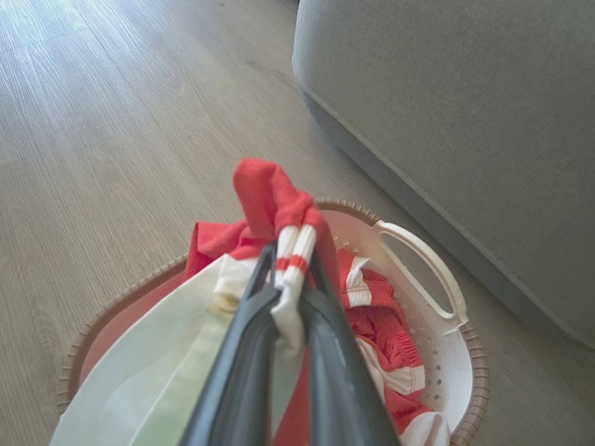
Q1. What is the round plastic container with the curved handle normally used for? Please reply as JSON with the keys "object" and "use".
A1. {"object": "basket", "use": "holding and carrying laundry or other household items"}

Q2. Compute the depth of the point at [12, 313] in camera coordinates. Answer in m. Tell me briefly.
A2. That's 0.358 meters.

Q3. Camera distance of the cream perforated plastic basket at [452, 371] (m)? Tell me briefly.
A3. Estimated at 0.266 meters.

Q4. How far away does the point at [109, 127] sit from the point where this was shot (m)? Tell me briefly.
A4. 0.507 meters or so.

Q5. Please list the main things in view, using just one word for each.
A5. Gripper, fabric, basket, floor, furniture

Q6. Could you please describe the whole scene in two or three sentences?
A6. A dark gripper is holding a piece of red and white fabric above a round, pale plastic basket that contains more red and white cloth. The basket stands on a wood-look floor. A piece of grey upholstered furniture is beside it.

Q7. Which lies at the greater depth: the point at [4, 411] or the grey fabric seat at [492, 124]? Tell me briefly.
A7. The point at [4, 411] is further.

